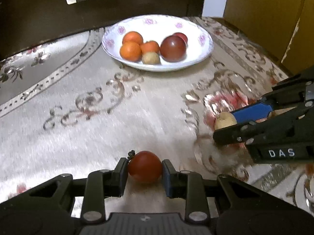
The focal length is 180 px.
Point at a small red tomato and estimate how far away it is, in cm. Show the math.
Pixel: (145, 166)
Edge pixels: (133, 155), (158, 179)
Apparent span = sqrt((158 - 133)^2 + (179 - 155)^2) = 35 px
Actual span ≈ 2.9 cm
Distance from the camera = focal length * actual span / apparent span = 180 * 2.9 / 35 = 14.9 cm
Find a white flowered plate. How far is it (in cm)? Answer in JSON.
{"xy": [206, 38], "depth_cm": 26.8}
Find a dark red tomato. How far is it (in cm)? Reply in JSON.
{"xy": [173, 48], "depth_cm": 23.9}
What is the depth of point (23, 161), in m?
0.169
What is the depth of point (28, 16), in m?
0.254
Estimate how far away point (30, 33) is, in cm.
28.4
